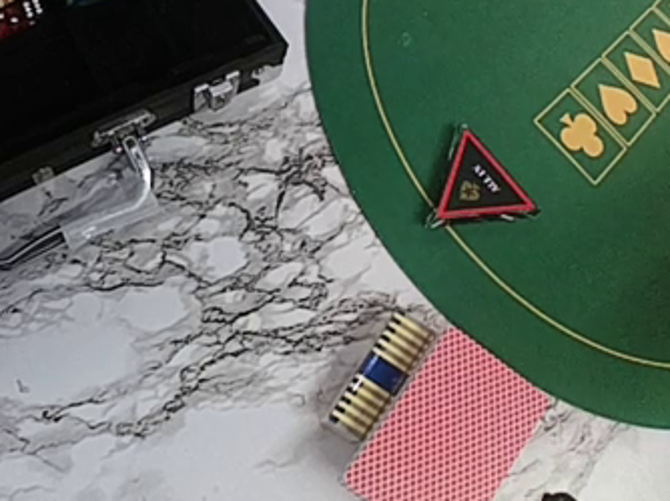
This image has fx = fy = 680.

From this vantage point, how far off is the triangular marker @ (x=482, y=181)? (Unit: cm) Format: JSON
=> {"result_cm": 37.3}
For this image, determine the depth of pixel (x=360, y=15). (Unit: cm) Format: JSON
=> {"result_cm": 41.1}
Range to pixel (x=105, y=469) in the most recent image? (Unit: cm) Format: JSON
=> {"result_cm": 29.6}
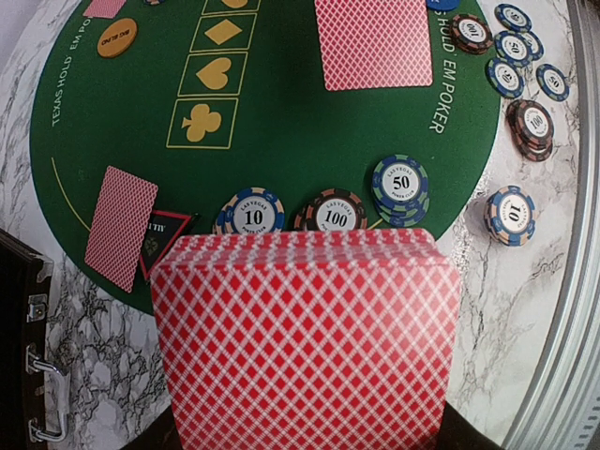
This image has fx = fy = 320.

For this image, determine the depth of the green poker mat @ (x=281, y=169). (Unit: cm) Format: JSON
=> {"result_cm": 22.4}
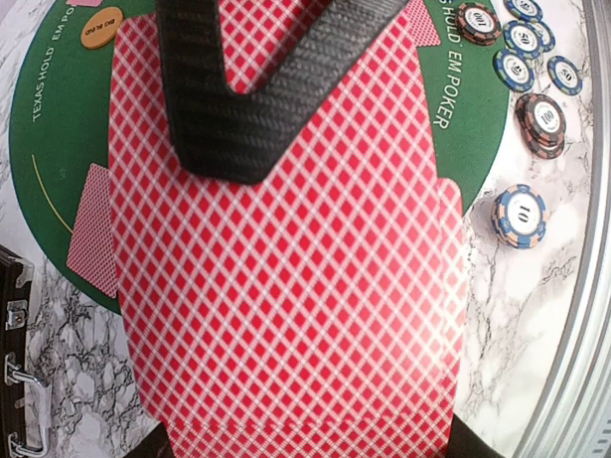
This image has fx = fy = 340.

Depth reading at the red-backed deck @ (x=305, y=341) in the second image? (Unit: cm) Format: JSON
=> {"result_cm": 5.8}
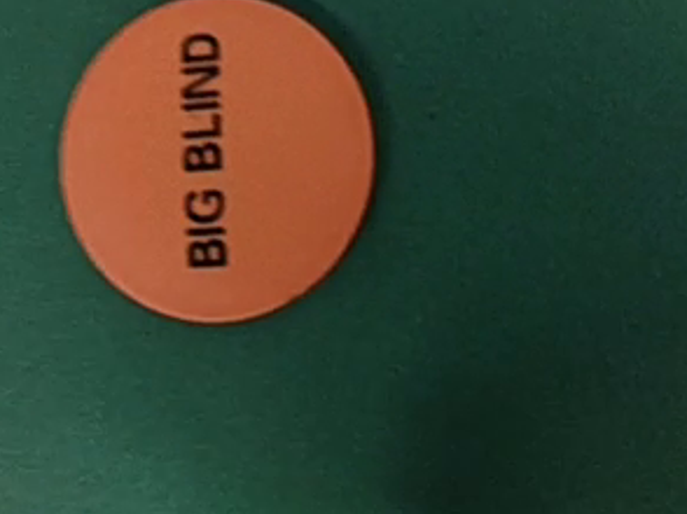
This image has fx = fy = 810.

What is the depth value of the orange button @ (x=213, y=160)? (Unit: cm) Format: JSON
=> {"result_cm": 11.9}
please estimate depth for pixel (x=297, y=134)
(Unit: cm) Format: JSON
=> {"result_cm": 11.7}
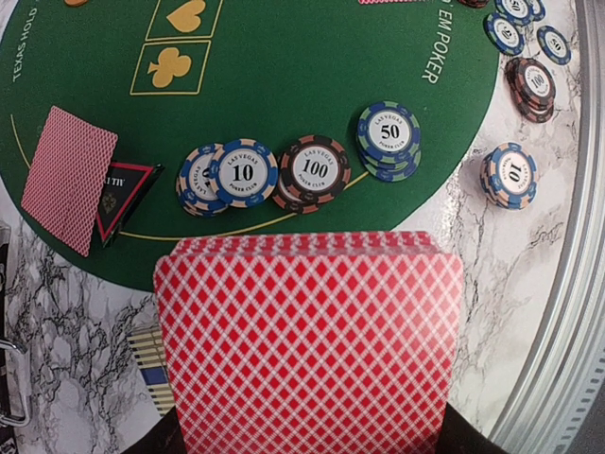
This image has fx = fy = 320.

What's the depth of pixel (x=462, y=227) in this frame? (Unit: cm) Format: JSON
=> {"result_cm": 19.6}
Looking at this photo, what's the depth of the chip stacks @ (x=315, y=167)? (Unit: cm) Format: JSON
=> {"result_cm": 17.9}
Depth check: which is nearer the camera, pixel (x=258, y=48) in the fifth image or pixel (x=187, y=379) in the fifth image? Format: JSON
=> {"result": "pixel (x=187, y=379) in the fifth image"}
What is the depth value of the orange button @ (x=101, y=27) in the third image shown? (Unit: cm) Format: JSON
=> {"result_cm": 24.1}
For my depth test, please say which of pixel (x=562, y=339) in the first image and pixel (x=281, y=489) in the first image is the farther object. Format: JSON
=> {"result": "pixel (x=562, y=339) in the first image"}
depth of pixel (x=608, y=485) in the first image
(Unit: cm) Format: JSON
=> {"result_cm": 33.9}
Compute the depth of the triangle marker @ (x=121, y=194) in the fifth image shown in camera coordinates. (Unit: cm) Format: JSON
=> {"result_cm": 18.2}
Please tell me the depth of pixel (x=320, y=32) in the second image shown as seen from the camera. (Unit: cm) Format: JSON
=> {"result_cm": 15.0}
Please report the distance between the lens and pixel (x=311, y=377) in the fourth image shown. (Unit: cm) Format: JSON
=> {"result_cm": 12.0}
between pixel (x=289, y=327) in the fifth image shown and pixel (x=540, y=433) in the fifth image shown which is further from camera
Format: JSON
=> {"result": "pixel (x=540, y=433) in the fifth image shown"}
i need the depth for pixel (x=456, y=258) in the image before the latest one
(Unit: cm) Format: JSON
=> {"result_cm": 11.8}
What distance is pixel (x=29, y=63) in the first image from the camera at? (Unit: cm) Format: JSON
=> {"result_cm": 34.1}
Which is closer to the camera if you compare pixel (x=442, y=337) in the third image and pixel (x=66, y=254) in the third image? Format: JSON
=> {"result": "pixel (x=442, y=337) in the third image"}
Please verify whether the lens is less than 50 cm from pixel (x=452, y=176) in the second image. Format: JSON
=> {"result": true}
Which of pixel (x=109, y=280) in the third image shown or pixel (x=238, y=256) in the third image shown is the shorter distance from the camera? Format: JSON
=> {"result": "pixel (x=238, y=256) in the third image shown"}
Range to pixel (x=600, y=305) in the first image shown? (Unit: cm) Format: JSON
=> {"result_cm": 37.3}
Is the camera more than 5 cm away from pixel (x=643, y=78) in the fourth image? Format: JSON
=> {"result": true}
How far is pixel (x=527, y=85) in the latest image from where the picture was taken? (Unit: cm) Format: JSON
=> {"result_cm": 17.9}
